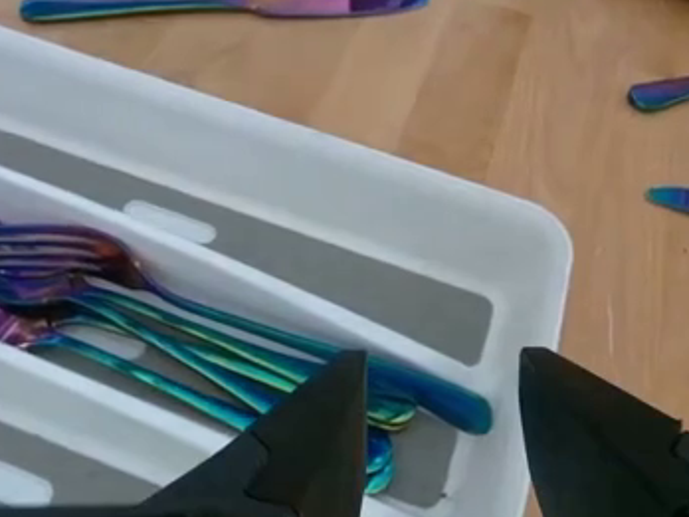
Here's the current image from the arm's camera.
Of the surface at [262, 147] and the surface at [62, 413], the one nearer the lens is the surface at [62, 413].
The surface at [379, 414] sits 0.231 m from the camera.
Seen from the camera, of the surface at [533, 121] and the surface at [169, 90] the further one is the surface at [533, 121].
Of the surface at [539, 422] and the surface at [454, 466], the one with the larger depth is the surface at [454, 466].
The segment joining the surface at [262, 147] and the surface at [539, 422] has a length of 0.201 m.
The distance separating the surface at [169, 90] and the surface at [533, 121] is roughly 0.189 m.
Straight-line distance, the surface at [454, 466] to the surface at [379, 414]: 0.033 m.
